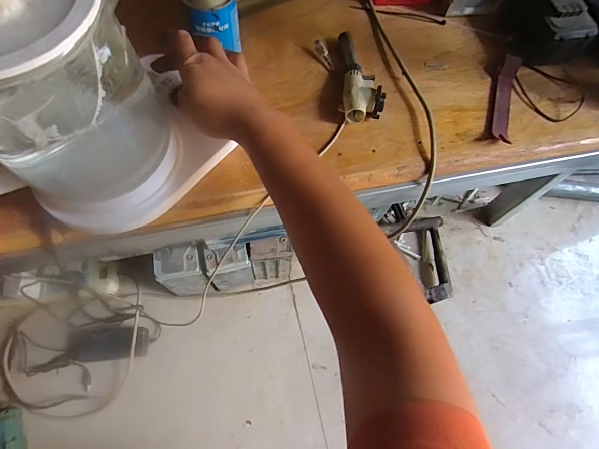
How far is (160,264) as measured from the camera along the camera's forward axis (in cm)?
60.2

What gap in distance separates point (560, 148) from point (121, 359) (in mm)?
811

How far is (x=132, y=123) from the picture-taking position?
1.105 feet

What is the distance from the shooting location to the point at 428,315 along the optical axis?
0.737 feet

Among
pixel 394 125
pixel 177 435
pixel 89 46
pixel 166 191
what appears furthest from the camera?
pixel 177 435

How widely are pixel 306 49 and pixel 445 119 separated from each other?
0.708 feet

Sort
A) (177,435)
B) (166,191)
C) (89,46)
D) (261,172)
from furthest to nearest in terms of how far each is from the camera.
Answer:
1. (177,435)
2. (166,191)
3. (261,172)
4. (89,46)

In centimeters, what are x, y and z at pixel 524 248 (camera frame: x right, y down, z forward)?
(52.5, 5.6, 81.9)

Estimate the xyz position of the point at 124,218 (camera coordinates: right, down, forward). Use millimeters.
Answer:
(-181, -7, 363)

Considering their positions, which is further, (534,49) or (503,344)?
(503,344)

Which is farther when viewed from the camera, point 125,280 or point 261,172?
point 125,280

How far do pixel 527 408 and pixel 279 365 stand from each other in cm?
49.9

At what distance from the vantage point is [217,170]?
423mm

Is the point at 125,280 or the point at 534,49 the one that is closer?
the point at 534,49

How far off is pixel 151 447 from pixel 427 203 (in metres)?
0.757

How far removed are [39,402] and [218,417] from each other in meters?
0.324

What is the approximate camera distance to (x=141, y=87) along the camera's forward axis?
0.335 meters

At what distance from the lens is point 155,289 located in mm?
741

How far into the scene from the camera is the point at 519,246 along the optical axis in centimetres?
81.9

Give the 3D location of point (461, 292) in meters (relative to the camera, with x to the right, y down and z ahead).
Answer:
(0.359, 0.151, 0.779)

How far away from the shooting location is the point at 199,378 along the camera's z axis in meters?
0.695

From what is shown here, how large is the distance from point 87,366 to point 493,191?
0.970 m

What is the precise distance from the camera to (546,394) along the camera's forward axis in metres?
0.709
